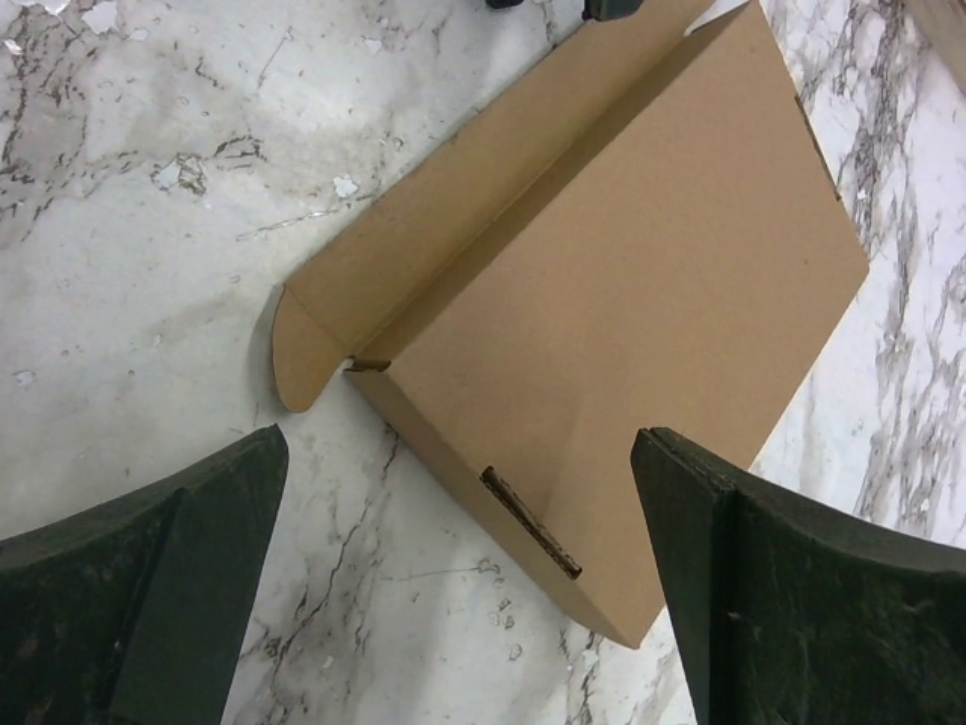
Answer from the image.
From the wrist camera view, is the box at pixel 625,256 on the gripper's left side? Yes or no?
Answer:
no
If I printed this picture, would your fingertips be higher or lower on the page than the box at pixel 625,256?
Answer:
lower
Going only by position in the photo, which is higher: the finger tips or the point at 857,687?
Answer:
the finger tips
